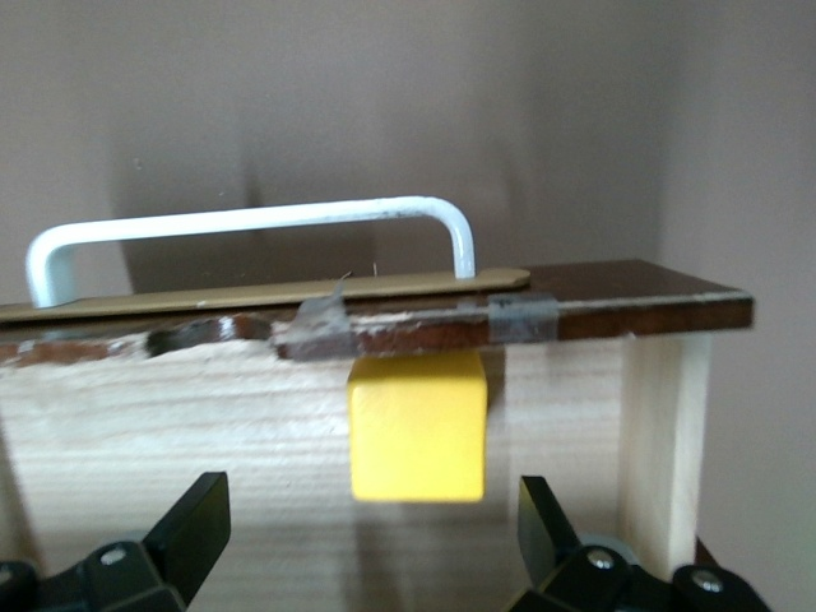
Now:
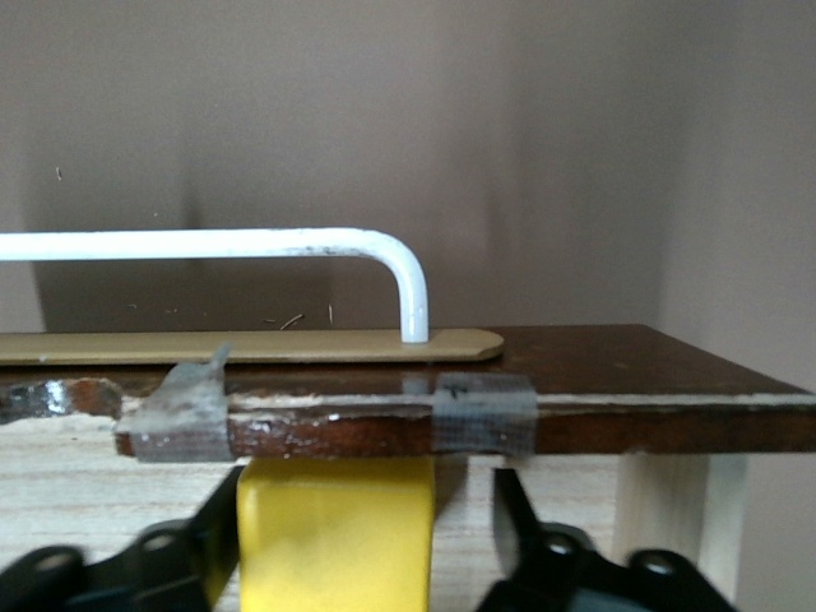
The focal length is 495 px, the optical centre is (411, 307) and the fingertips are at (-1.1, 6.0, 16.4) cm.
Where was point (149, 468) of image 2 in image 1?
[259, 391]
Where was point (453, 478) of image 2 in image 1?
[494, 386]
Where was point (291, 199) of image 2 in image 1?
[336, 173]
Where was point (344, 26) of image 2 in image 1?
[376, 17]
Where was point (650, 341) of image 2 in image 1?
[639, 268]
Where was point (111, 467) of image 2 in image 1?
[229, 393]
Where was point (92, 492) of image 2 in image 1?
[216, 413]
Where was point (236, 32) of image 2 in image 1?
[282, 29]
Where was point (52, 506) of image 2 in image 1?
[188, 424]
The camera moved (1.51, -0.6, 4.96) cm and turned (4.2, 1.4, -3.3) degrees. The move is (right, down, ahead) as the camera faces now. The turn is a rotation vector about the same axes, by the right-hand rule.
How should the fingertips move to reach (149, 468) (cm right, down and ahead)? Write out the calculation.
Same point in image 1: (259, 391)
Lens distortion: small
Corrected for the turn = (259, 391) rotated by (-4.2, -1.4, 3.3) degrees = (238, 420)
Disparity in x = 238 - 149 = 89 px
Pixels from centre = 238 - 411 = -173 px
Depth = (focal length * move right - pixels from centre * move ahead) / disparity = (495 * 1.51 - (-173) * 4.96) / 89 = (747.45 - (-858.08)) / 89 = 1605.53 / 89 = 18.0 cm
Right of the camera = (x - centre x) * depth / focal length = (149 - 411) * 18.0 / 495 = -9.5 cm
Down from the camera = (y - centre y) * depth / focal length = (468 - 307) * 18.0 / 495 = 5.9 cm
Offset = (right, down, depth) - fingertips = (-9.5, 5.9, 18.0) - (-1.1, 6.0, 16.4) = (-8.4, -0.1, 1.6) cm
Between the fingers? no
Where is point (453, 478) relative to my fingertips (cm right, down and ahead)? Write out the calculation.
Same point in image 1: (494, 386)
Lens distortion: small
Corrected for the turn = (494, 386) rotated by (-4.2, -1.4, 3.3) degrees = (477, 428)
Disparity in y = 428 - 478 = -50 px
Pixels from centre = 428 - 307 = 121 px
Depth = (focal length * move down - pixels from centre * move ahead) / disparity = (495 * (-0.6) - 121 * 4.96) / (-50) = (-297 - 600.16) / (-50) = -897.16 / (-50) = 17.9 cm
Right of the camera = (x - centre x) * depth / focal length = (453 - 411) * 17.9 / 495 = 1.5 cm
Down from the camera = (y - centre y) * depth / focal length = (478 - 307) * 17.9 / 495 = 6.2 cm
Offset = (right, down, depth) - fingertips = (1.5, 6.2, 17.9) - (-1.1, 6.0, 16.4) = (2.6, 0.2, 1.5) cm
Between the fingers? maybe
